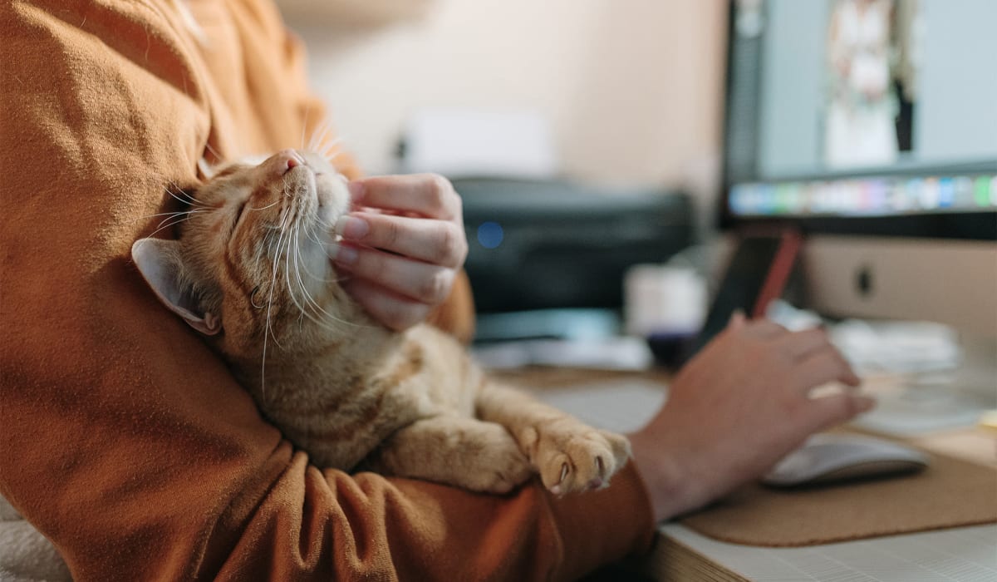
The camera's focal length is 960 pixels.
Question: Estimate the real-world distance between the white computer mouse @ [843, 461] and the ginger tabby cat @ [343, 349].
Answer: About 31.2 cm.

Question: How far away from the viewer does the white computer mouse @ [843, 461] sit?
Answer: 58.6 cm.

